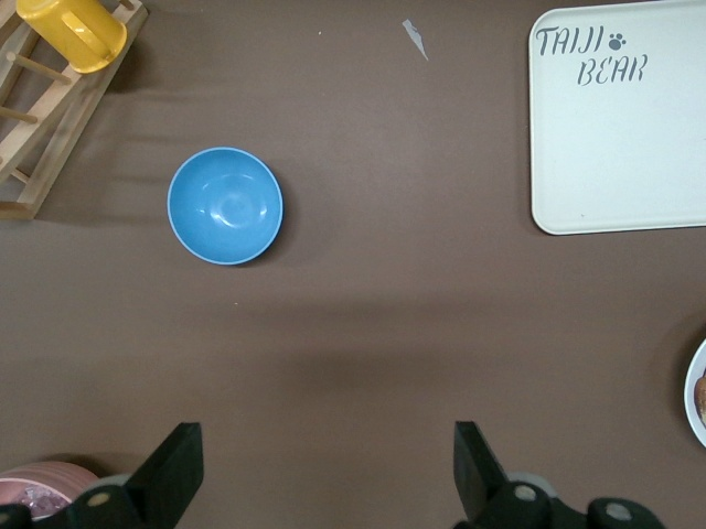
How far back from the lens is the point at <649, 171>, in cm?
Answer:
52.3 cm
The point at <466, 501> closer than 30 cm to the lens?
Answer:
Yes
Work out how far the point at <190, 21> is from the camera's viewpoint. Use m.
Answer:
0.515 m
